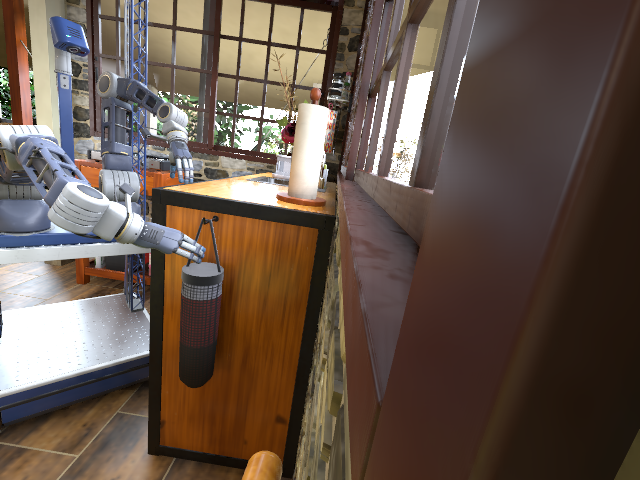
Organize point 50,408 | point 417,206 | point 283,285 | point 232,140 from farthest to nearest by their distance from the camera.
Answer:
1. point 232,140
2. point 50,408
3. point 283,285
4. point 417,206

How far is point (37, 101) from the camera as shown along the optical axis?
206.5 centimetres

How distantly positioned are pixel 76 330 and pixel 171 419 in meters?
0.697

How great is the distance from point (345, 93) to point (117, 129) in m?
1.239

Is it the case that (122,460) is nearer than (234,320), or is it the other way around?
(234,320)

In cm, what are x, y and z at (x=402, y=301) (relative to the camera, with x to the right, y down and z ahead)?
(3.2, 2.4, 12.1)

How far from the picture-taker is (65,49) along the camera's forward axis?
1.021 m

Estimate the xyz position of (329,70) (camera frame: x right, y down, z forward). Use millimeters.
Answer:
(63, -1118, 2049)

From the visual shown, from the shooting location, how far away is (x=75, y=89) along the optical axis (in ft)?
7.126

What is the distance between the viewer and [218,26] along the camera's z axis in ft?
6.672

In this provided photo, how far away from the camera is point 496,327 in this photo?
2.9cm

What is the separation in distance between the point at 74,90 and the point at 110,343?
1.896m

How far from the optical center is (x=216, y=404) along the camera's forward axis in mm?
1008

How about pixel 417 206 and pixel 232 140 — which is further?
pixel 232 140

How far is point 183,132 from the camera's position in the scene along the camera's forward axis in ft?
3.351

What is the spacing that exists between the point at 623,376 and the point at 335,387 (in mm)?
221

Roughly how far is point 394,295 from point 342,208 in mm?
284

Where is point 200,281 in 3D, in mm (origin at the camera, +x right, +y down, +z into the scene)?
(-300, 104, 779)

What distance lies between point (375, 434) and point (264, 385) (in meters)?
1.024

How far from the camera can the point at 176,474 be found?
1.020 m

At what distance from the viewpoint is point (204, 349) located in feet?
2.754

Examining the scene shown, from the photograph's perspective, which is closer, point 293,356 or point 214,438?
point 293,356

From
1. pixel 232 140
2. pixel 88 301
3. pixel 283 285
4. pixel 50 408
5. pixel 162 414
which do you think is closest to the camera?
pixel 283 285
